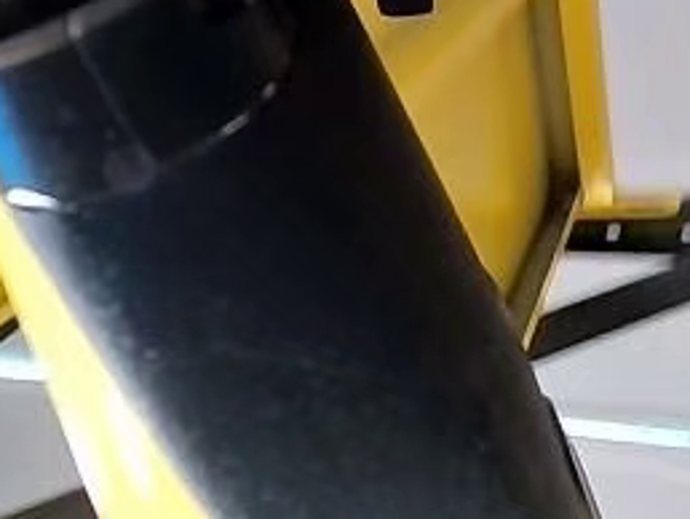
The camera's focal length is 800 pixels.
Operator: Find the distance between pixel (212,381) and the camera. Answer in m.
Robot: 0.064 m from the camera.
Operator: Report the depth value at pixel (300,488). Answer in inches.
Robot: 2.8 in, roughly.
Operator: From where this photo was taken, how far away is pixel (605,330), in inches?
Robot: I'd estimate 20.3 in.
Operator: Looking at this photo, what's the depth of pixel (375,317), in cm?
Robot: Pixel (375,317) sits about 6.3 cm away.
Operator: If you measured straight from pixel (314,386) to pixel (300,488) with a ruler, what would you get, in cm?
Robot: Just about 1.0 cm.
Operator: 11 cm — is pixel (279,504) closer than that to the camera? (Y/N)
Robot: Y
